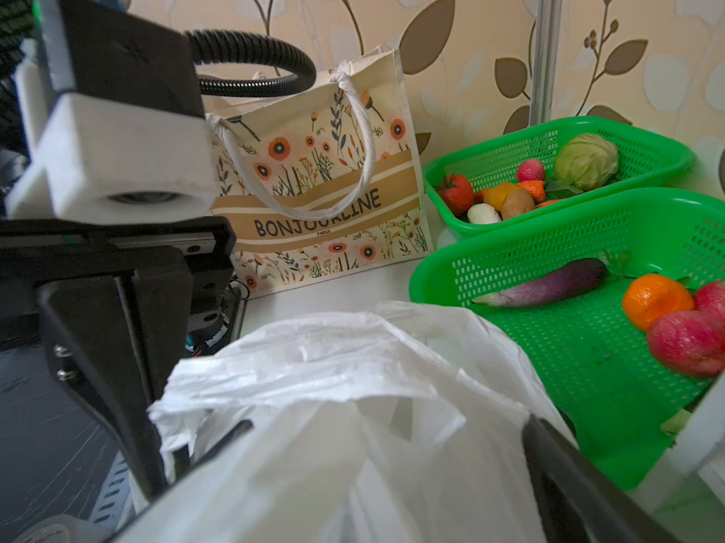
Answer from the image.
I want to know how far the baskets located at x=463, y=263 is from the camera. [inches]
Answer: Around 15.2 in.
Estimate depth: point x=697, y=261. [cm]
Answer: Around 33.2 cm.
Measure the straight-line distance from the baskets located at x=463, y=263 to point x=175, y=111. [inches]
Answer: Around 13.9 in.
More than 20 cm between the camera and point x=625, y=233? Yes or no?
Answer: Yes.
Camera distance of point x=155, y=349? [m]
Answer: Around 0.129 m.
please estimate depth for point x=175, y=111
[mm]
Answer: Around 87 mm.
